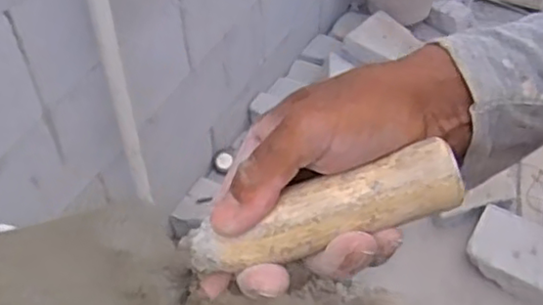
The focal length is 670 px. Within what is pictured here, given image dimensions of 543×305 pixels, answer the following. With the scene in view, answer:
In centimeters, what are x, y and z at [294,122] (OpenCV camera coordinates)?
(1.0, -1.3, 28.5)

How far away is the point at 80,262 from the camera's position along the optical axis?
0.367 m

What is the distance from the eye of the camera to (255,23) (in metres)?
1.751

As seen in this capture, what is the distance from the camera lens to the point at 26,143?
1.081m

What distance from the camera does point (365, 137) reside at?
28.6 cm

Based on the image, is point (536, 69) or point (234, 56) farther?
point (234, 56)

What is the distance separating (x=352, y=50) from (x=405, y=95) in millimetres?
1585

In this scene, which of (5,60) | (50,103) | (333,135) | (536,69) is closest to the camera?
(333,135)

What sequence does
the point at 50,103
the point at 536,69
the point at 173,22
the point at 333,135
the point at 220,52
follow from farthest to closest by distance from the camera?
the point at 220,52
the point at 173,22
the point at 50,103
the point at 536,69
the point at 333,135

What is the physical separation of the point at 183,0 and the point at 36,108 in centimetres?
40.0

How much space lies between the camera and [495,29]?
329 mm

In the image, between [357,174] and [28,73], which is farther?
[28,73]

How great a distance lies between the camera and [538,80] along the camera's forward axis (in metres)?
0.323

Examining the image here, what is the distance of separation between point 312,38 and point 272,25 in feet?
0.891

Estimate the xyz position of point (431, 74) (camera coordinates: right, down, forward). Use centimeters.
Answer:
(7.5, -3.6, 30.8)

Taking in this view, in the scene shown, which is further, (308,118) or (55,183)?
(55,183)

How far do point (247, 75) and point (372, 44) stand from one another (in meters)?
0.389

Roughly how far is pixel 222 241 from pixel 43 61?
0.811m

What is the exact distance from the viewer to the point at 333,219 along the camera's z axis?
0.971ft

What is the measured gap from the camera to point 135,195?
1.351 metres

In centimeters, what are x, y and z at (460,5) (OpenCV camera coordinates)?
(65.5, -51.1, 227.5)

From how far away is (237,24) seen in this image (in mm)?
1644

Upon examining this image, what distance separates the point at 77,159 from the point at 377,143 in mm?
1003
